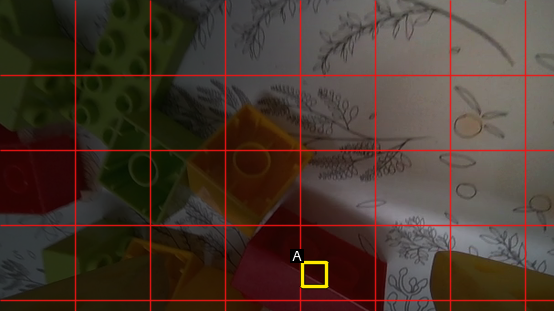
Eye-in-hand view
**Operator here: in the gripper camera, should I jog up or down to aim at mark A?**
down

